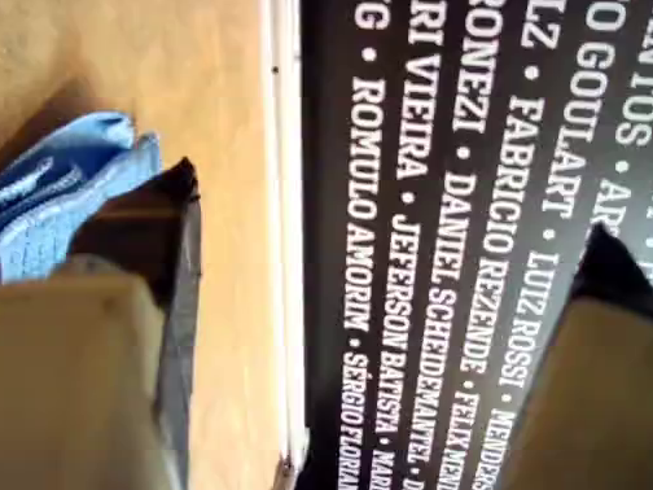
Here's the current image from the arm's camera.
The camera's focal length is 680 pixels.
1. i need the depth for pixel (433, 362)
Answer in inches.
around 30.8 in
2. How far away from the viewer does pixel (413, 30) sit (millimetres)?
around 553 mm
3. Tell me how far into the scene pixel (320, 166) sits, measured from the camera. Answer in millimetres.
around 652 mm
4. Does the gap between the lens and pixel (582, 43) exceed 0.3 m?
yes
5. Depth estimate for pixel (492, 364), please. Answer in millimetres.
around 765 mm
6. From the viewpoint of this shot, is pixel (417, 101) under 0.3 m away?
no
